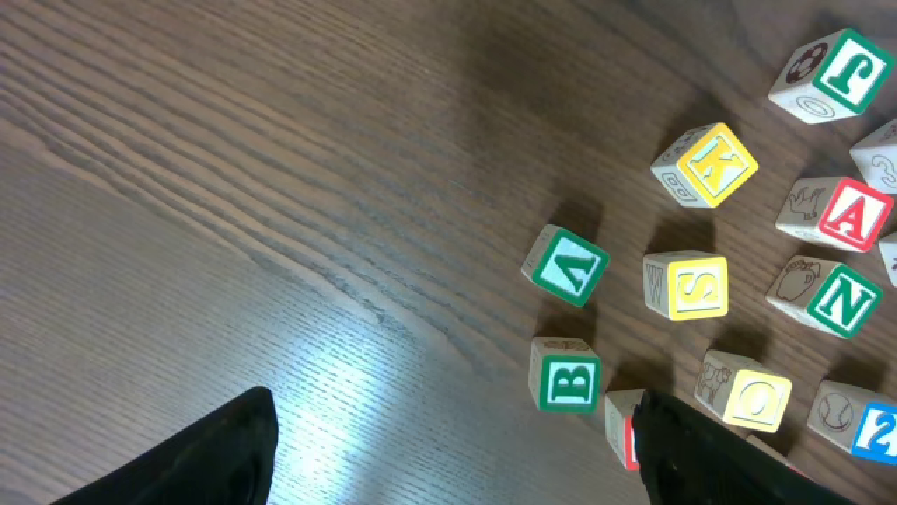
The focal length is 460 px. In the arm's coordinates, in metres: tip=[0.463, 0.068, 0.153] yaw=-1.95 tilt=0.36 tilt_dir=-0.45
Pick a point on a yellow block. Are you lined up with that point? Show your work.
Yellow block: at (761, 390)
Spot straight below the gripper: (441, 286)
Error right in the image ~ 0.164 m
Error up in the image ~ -0.048 m
Image right, in the arm's axes = (cos(yaw), sin(yaw)) = (cos(-1.95), sin(-1.95)) = (-0.370, -0.929)
Image up, in the arm's axes = (-sin(yaw), cos(yaw)) = (0.929, -0.370)
Move = error right * image right + error up * image up = 0.164 * (-0.370, -0.929) + (-0.048) * (0.929, -0.370) = (-0.105, -0.135) m
Goal = tip + move = (0.463, 0.068) + (-0.105, -0.135) = (0.358, -0.067) m
Distance to move = sqrt((-0.105)**2 + (-0.135)**2) = 0.171 m
Lined up (within 0.02 m)? 0.171 >= 0.02, so no
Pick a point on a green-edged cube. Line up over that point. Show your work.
Green-edged cube: at (565, 264)
Spot straight below the gripper: (441, 286)
Error right in the image ~ 0.060 m
Error up in the image ~ 0.016 m
Image right, in the arm's axes = (cos(yaw), sin(yaw)) = (cos(-1.95), sin(-1.95)) = (-0.370, -0.929)
Image up, in the arm's axes = (-sin(yaw), cos(yaw)) = (0.929, -0.370)
Move = error right * image right + error up * image up = 0.060 * (-0.370, -0.929) + 0.016 * (0.929, -0.370) = (-0.007, -0.062) m
Goal = tip + move = (0.463, 0.068) + (-0.007, -0.062) = (0.456, 0.006) m
Distance to move = sqrt((-0.007)**2 + (-0.062)**2) = 0.062 m
Lined up before the move (within 0.02 m)? 0.062 >= 0.02, so no
